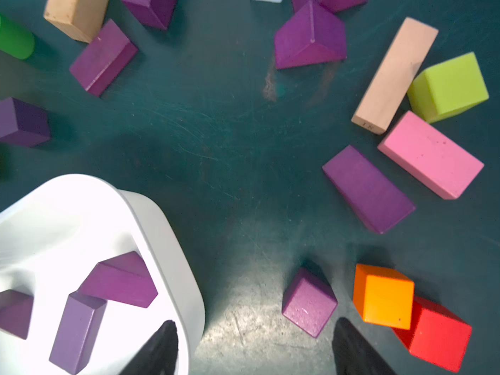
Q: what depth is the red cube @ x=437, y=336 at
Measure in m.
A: 0.151 metres.
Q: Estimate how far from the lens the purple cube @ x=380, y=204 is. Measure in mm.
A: 167 millimetres.
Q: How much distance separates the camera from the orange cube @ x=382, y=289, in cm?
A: 15.8 centimetres.
